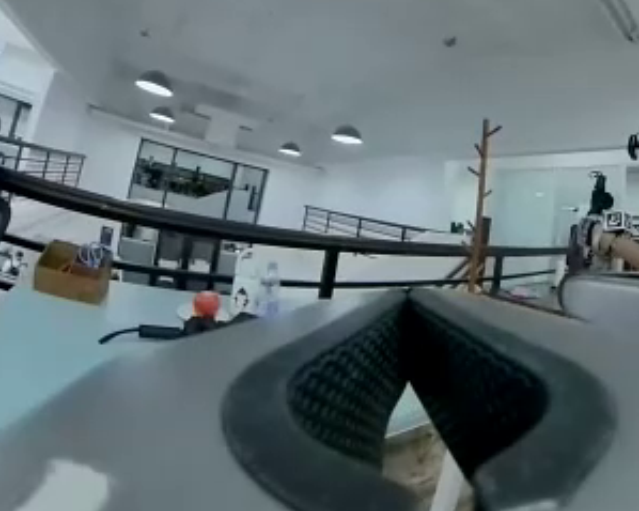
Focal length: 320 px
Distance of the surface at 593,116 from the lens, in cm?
287.2 centimetres
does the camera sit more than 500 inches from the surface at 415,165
No
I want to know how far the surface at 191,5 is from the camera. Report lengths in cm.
370.6 centimetres
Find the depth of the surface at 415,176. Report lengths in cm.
588.2 centimetres
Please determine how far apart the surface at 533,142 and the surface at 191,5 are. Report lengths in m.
5.367 metres
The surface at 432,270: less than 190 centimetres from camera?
No
